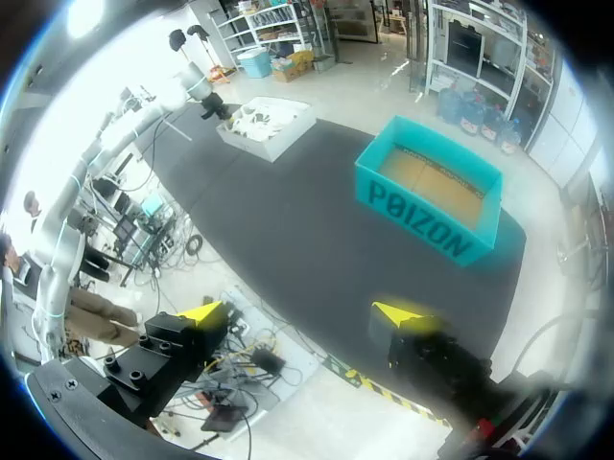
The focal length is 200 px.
For the surface at (454, 115) and the surface at (417, 302), how much farther from the camera is the first? Tell me briefly.
=> About 1.03 metres.
How far do you reckon the surface at (389, 72) is from the surface at (331, 370)? Tell me briefly.
=> Around 3.88 metres.
Could you estimate how far the surface at (141, 143) is from the camera? Tell me briefly.
=> About 1.43 metres from the camera.
What's the z-distance of the surface at (246, 212) from the camera? Tell me briefly.
=> Looks like 0.68 metres.
Which would the camera see as farther away: the surface at (186, 299) or the surface at (389, 72)? Tell me briefly.
=> The farther one is the surface at (389, 72).
distance from camera to the surface at (331, 370)? Tell me briefly.
=> It's roughly 1.03 metres from the lens.
